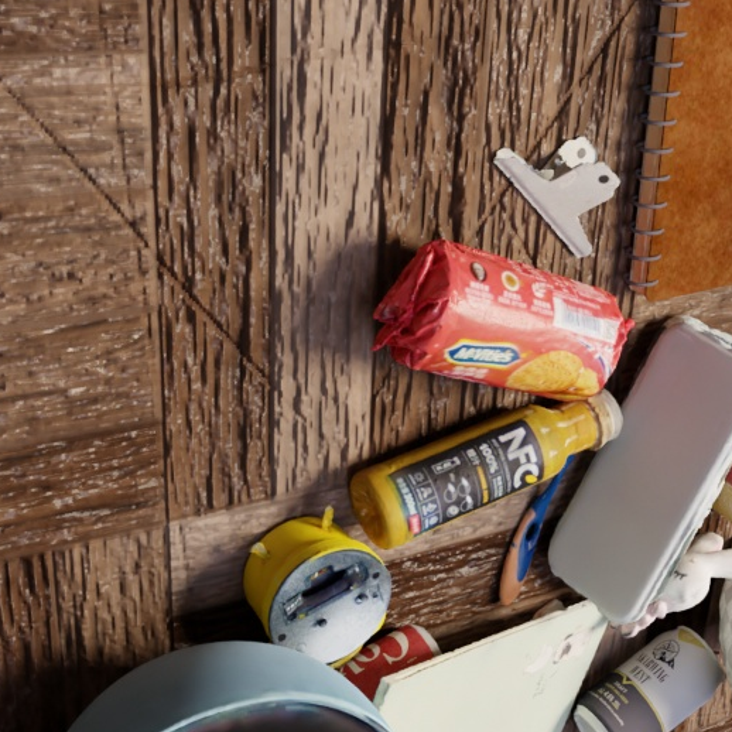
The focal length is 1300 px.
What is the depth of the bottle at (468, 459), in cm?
84.1
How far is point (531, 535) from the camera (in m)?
0.910
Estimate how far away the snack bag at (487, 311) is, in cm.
78.6
